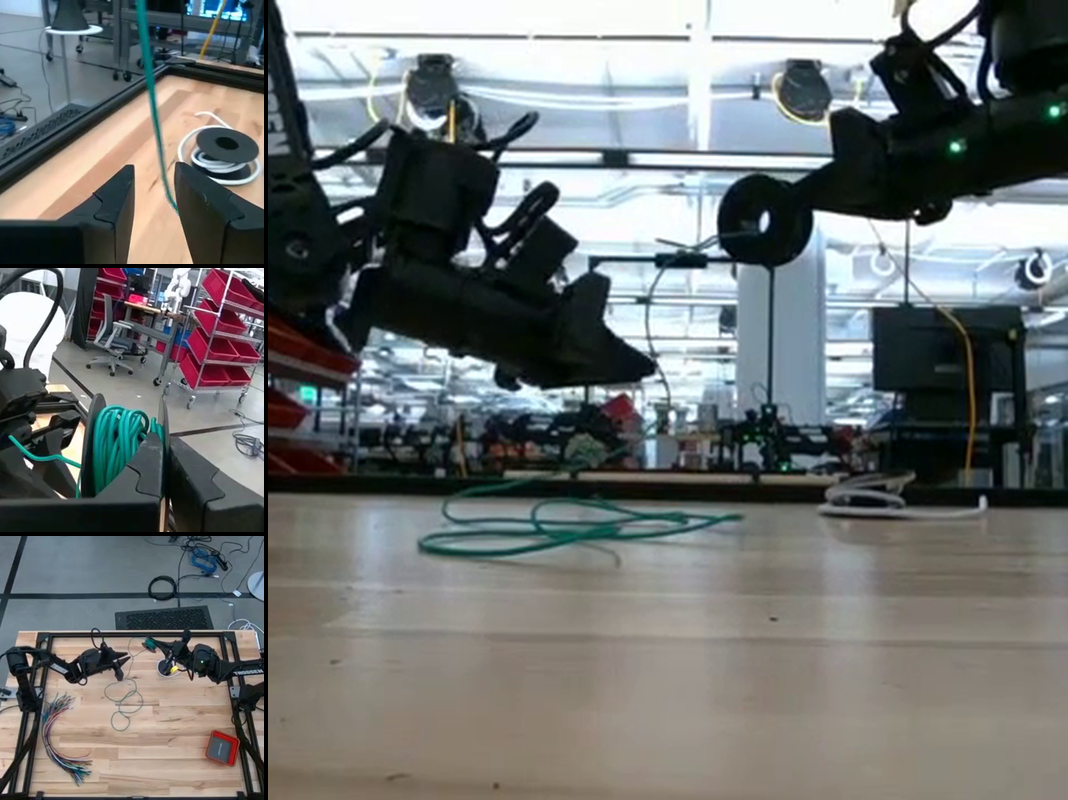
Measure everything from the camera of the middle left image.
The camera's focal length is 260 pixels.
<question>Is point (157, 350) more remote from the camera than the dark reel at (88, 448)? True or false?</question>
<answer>true</answer>
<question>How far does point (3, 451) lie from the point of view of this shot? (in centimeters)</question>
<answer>23.7 centimeters</answer>
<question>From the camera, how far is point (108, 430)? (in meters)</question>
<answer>0.115 meters</answer>
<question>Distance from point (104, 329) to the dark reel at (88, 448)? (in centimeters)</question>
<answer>357.5 centimeters</answer>
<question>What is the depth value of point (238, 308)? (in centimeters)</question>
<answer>285.2 centimeters</answer>
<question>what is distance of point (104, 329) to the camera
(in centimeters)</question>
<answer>353.0 centimeters</answer>
